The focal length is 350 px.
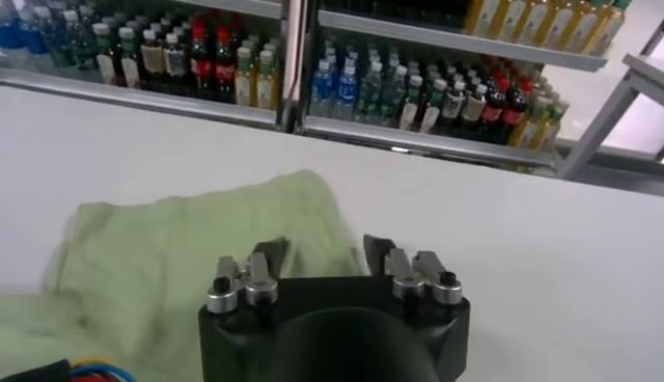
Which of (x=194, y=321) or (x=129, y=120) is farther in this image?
(x=129, y=120)

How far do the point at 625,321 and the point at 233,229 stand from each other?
267 mm

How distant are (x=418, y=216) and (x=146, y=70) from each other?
46.27 inches

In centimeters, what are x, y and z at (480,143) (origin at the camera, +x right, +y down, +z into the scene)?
(50.2, -17.6, 118.7)

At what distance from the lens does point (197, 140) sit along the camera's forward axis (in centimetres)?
29.6

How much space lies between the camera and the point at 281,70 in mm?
1030

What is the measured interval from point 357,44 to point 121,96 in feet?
2.628

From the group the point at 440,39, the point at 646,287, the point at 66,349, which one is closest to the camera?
the point at 66,349

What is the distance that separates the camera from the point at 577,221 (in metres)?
0.299

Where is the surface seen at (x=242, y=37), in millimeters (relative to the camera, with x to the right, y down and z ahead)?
(-312, -522, 1140)

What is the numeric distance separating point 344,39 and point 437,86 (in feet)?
1.244

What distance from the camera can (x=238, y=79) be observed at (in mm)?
1120

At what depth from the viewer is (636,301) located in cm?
24.1

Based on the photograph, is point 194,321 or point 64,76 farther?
point 64,76

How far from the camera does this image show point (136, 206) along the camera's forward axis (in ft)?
0.762

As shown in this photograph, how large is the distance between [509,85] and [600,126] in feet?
0.929

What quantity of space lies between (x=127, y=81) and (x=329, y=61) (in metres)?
0.676

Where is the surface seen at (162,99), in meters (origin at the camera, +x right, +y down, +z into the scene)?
(-0.554, -0.305, 1.092)

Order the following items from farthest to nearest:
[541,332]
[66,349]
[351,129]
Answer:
[351,129] > [541,332] > [66,349]

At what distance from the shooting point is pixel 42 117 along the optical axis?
11.31 inches

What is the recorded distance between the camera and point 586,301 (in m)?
0.234

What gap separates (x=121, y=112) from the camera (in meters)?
0.310

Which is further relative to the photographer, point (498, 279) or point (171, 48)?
point (171, 48)
